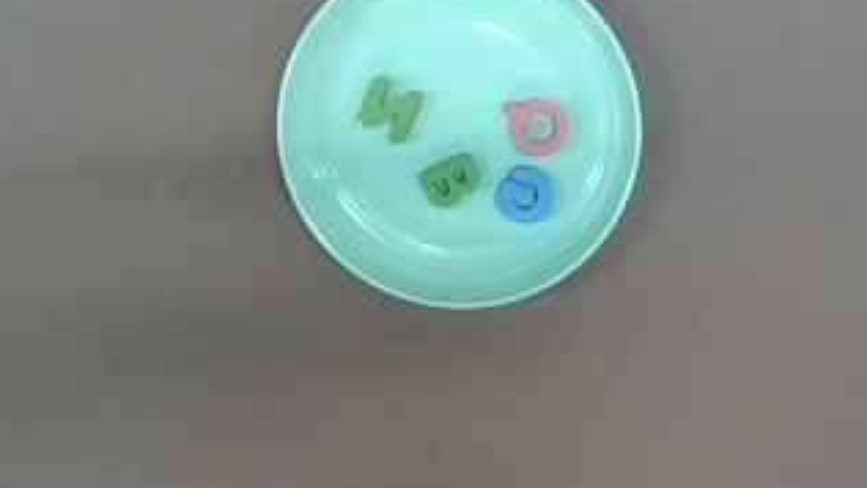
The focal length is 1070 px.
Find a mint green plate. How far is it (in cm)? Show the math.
Position in the image: (459, 94)
Edges: (278, 128), (640, 128)
Size in the image = 640 - 278 = 362 px
Actual size ~ 19.7 cm
Distance = focal length * actual size / size in the image = 1070 * 19.7 / 362 = 58.2 cm
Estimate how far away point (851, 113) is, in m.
0.598
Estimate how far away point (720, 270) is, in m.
0.616
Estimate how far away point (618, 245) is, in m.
0.614
